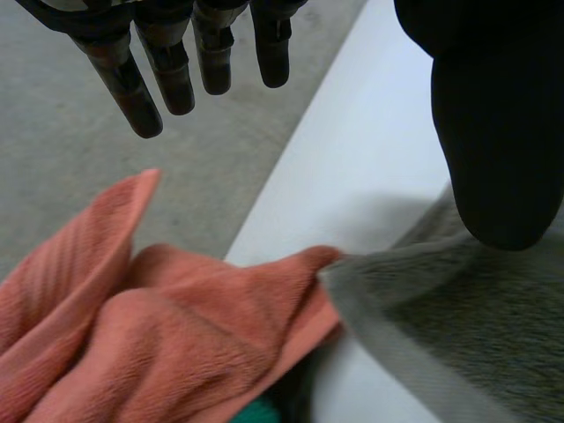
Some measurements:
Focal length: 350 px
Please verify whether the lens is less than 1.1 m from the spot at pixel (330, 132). Yes
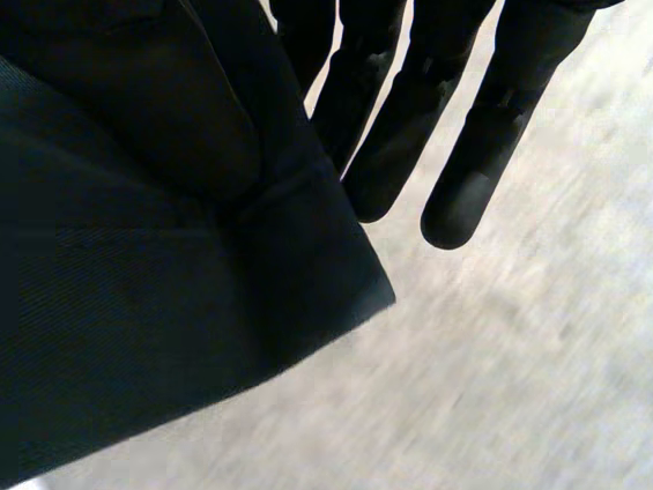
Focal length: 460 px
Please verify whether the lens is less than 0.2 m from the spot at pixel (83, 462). No
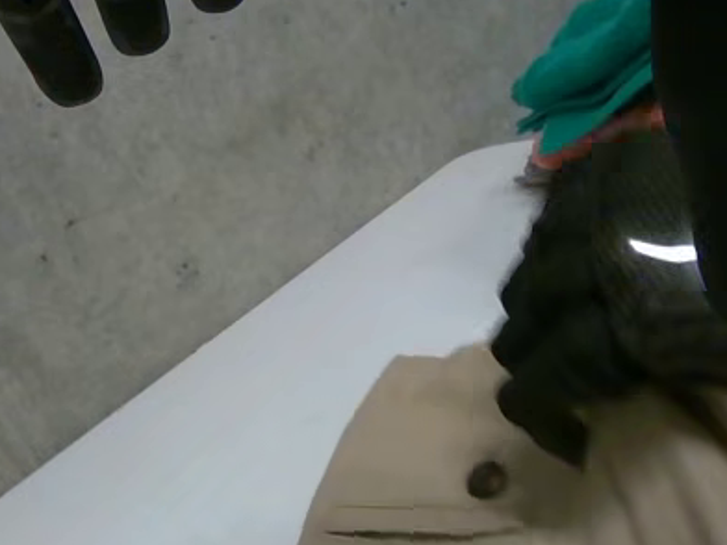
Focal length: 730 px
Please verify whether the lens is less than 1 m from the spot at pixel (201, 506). Yes
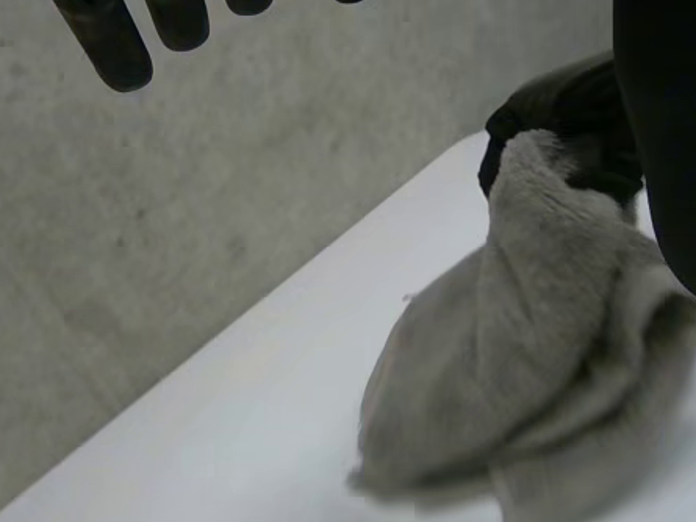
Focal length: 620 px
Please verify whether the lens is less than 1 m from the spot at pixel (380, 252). Yes
